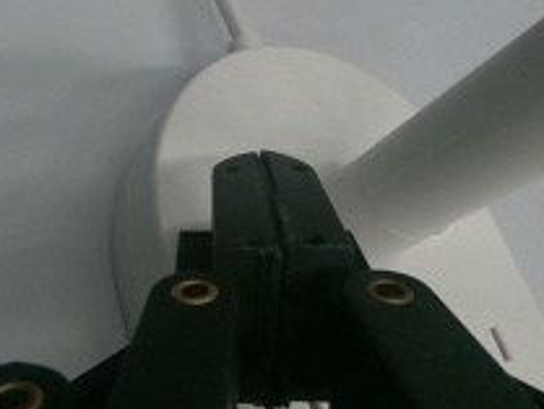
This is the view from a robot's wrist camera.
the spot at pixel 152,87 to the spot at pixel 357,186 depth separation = 5.1 centimetres
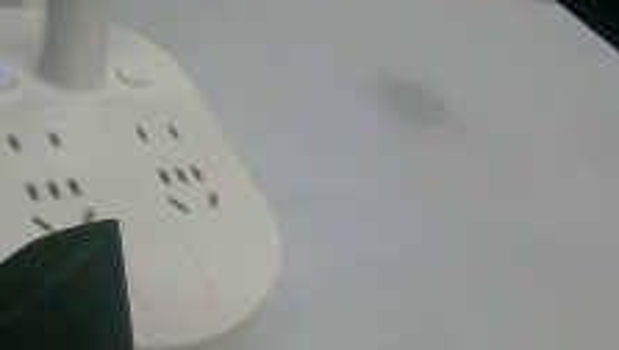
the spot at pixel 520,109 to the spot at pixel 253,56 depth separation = 7.9 centimetres
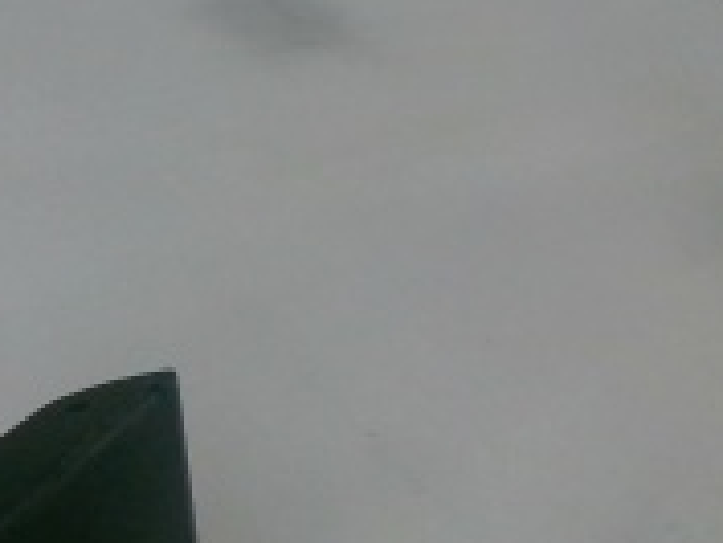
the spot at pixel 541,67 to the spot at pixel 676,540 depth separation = 19.2 centimetres
